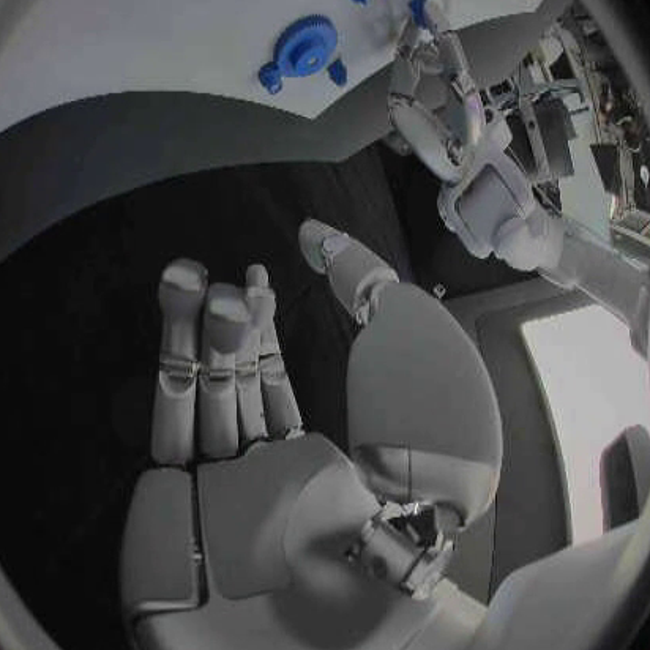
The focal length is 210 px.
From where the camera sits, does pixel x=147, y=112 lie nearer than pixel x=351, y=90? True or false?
True

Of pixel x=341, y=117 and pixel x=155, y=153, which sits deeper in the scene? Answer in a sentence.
Between pixel x=341, y=117 and pixel x=155, y=153, the one lying at greater depth is pixel x=341, y=117.

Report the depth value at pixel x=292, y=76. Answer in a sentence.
In camera coordinates, pixel x=292, y=76 has a depth of 146 millimeters.

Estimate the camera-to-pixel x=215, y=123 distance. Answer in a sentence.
The estimated depth of pixel x=215, y=123 from the camera is 182 millimeters.

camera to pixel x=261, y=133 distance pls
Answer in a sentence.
Pixel x=261, y=133 lies at roughly 267 millimeters from the camera.

